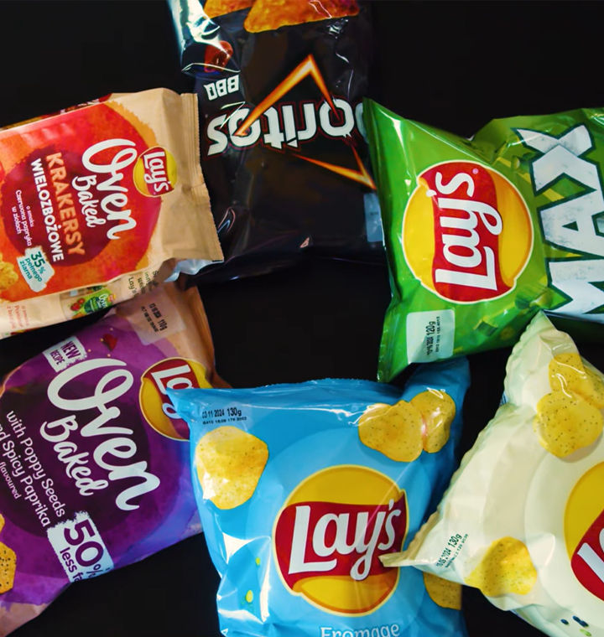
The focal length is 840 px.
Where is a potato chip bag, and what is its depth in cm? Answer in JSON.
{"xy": [321, 504], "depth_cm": 57.1}
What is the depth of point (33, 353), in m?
0.647
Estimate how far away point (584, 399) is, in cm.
55.9
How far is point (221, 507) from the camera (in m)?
0.579
